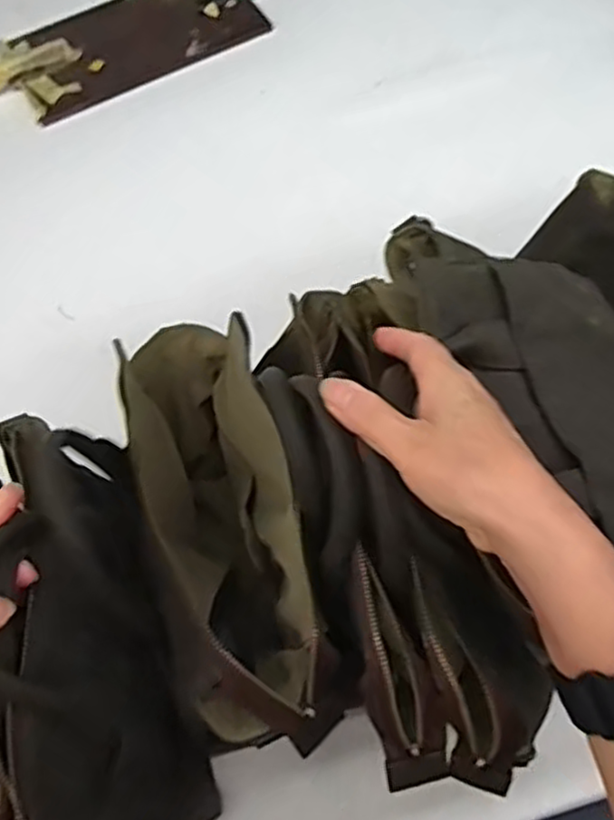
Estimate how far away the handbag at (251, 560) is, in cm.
50.3
